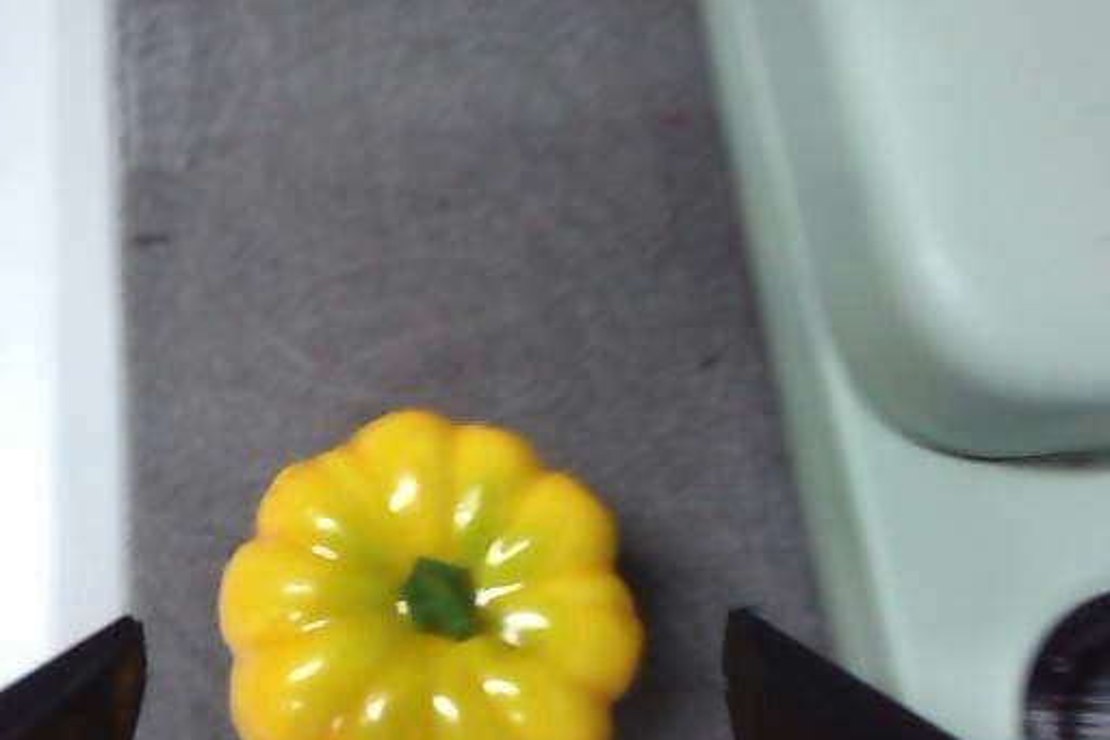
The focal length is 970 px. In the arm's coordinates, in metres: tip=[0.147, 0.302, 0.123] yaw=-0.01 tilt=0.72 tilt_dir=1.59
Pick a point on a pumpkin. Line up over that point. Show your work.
Pumpkin: pixel (432, 621)
Where the gripper would land: (442, 669)
Gap right in the image ≈ -0.001 m
Gap up in the image ≈ 0.007 m
Image right, in the arm's axes = (cos(yaw), sin(yaw)) = (cos(-0.01), sin(-0.01)) = (1.000, -0.010)
Image up, in the arm's axes = (-sin(yaw), cos(yaw)) = (0.010, 1.000)
Move = gap right * image right + gap up * image up = -0.001 * (1.000, -0.010) + 0.007 * (0.010, 1.000) = (-0.001, 0.007) m
Goal = tip + move = (0.147, 0.302) + (-0.001, 0.007) = (0.146, 0.309) m
Distance to move = sqrt((-0.001)^2 + 0.007^2) = 0.007 m
Already lined up (within 0.02 m)? 0.007 < 0.02, so yes
